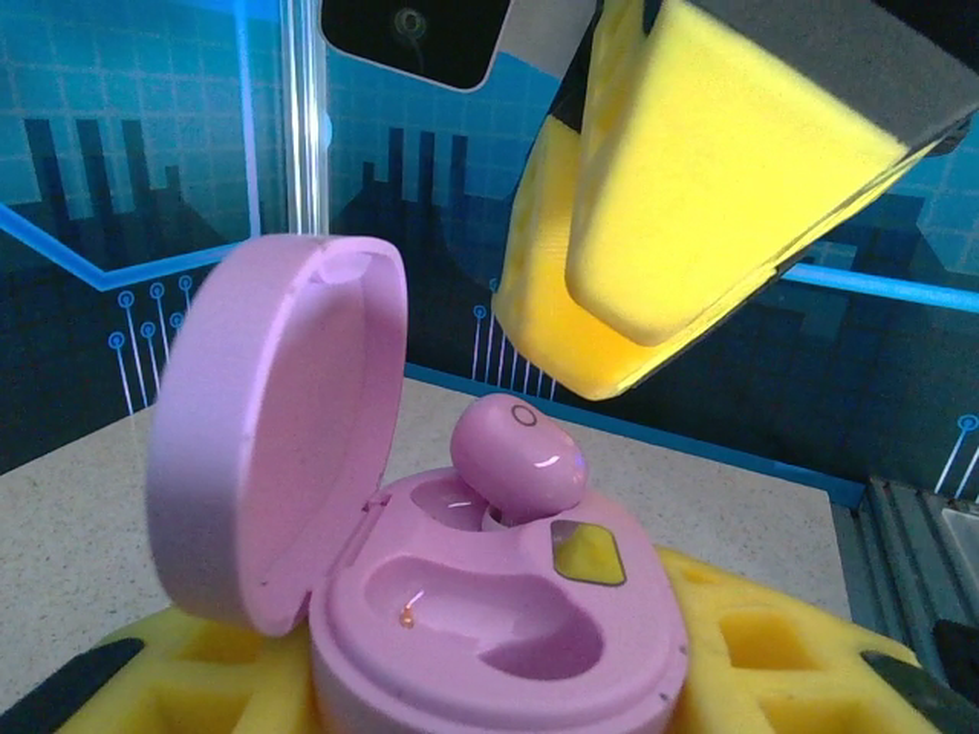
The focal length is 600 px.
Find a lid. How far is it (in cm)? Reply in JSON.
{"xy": [233, 457], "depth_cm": 4.4}
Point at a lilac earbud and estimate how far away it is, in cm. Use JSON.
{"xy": [514, 454], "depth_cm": 8.3}
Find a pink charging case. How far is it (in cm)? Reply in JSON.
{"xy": [436, 604], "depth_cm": 6.4}
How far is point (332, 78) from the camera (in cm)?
73.1
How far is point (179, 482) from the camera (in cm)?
4.5
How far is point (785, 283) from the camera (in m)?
0.61
